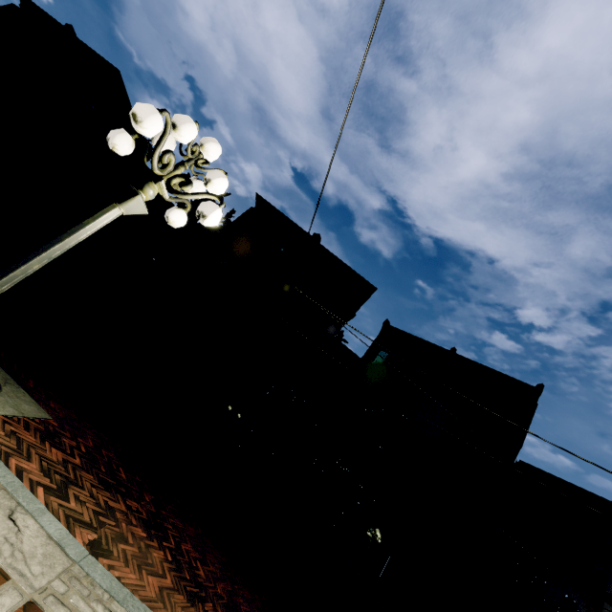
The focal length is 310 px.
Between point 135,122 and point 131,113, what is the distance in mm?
71

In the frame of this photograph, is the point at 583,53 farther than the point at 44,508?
Yes

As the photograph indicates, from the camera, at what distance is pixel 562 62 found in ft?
262

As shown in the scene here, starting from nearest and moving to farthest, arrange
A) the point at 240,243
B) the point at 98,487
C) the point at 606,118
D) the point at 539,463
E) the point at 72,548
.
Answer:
the point at 72,548 → the point at 98,487 → the point at 240,243 → the point at 539,463 → the point at 606,118

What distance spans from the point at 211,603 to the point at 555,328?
98.9 metres

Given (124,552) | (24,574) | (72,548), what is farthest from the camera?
(124,552)

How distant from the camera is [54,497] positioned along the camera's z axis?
139 inches

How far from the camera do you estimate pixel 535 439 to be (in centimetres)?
7262

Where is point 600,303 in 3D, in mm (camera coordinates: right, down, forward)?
(72611, -590, 75562)

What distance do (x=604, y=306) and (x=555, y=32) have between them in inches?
2830

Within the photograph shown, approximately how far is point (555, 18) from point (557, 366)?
3512 inches

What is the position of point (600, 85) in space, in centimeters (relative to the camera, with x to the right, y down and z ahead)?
(7429, -5569, 7731)

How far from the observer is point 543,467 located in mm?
69938

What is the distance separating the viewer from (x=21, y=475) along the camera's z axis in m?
3.43

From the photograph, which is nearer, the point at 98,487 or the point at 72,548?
the point at 72,548

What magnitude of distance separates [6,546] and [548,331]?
329 ft

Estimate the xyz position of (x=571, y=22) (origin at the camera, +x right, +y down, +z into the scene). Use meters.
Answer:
(67.37, -71.98, 77.69)

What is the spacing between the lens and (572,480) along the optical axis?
6706 cm

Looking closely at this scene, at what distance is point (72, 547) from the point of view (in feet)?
9.28

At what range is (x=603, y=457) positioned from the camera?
66625 mm

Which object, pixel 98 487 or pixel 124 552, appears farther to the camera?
pixel 98 487

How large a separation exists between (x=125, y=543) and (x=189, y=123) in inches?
194

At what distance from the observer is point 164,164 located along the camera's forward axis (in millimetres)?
3062
